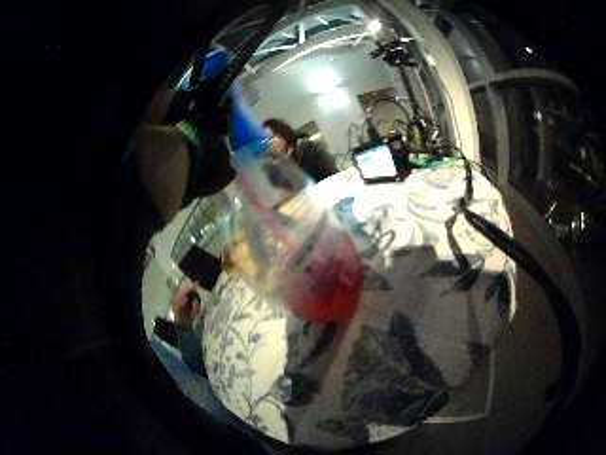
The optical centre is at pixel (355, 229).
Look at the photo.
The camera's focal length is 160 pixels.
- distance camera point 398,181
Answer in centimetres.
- roughly 32.1 centimetres
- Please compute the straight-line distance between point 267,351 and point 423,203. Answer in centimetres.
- roughly 28.5 centimetres
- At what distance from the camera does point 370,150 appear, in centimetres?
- roughly 31.6 centimetres
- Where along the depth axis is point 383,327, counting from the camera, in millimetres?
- roughly 109 millimetres
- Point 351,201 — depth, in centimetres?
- roughly 33.2 centimetres
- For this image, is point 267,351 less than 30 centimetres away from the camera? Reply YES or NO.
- YES
